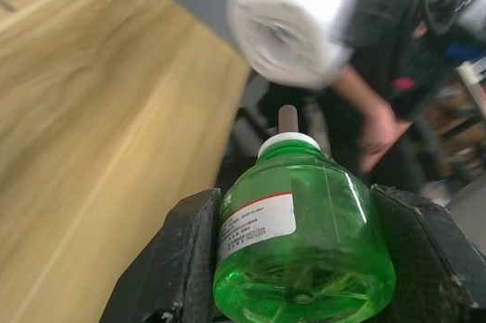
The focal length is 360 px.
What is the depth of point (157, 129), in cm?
38.0
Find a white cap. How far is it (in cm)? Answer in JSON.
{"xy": [288, 136], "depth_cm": 11.4}
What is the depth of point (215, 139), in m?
0.431
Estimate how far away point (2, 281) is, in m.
0.228
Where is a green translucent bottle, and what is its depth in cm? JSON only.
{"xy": [305, 267], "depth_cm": 7.5}
